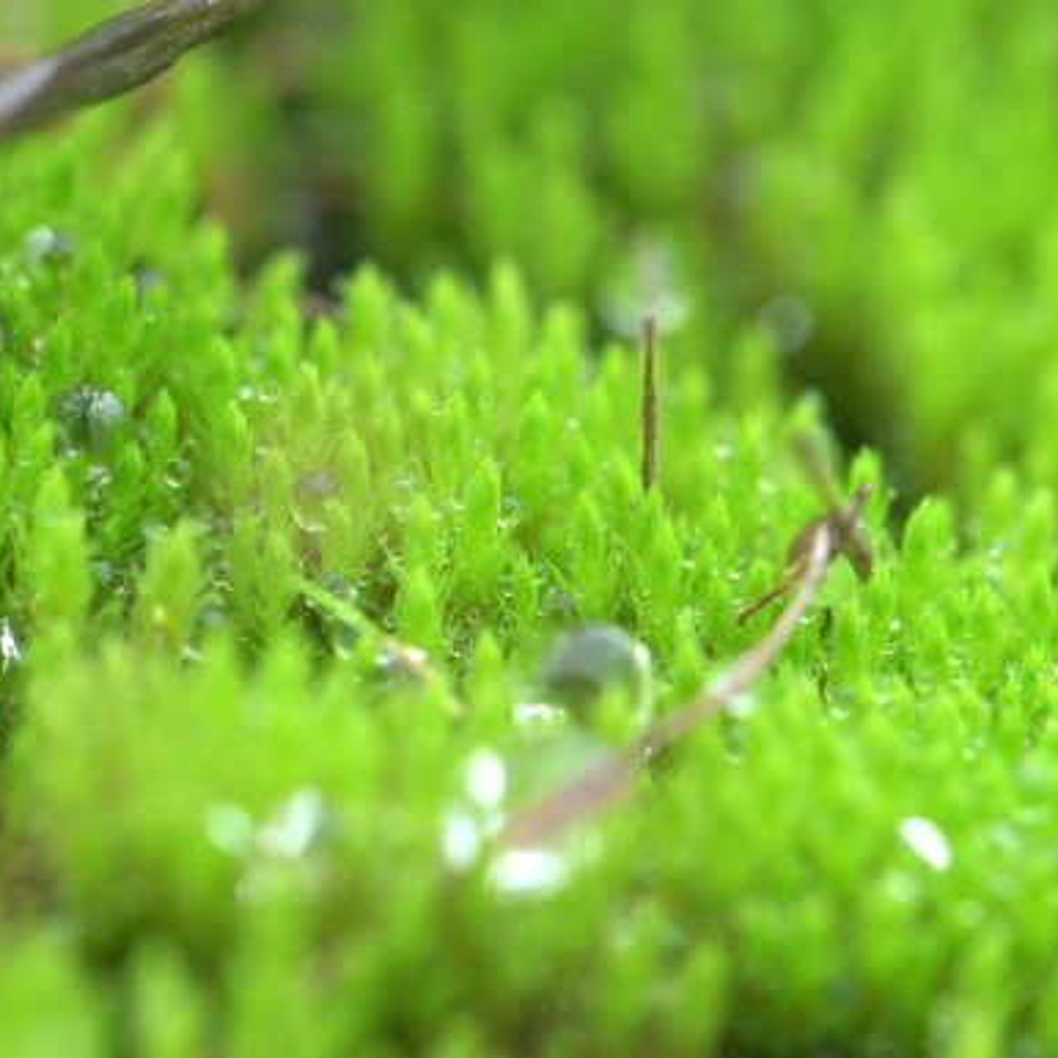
* **distance from the clear water bead at x=597, y=669 to the dead pine needle at x=699, y=707 (m):** 0.003
* **depth of the clear water bead at x=597, y=669 (m):** 0.091
* **the dead pine needle at x=699, y=707 depth (m):** 0.091
* **camera range to the spot at pixel x=311, y=713 (m):** 0.085
* **the spot at pixel x=298, y=548 camera depth (m):** 0.101
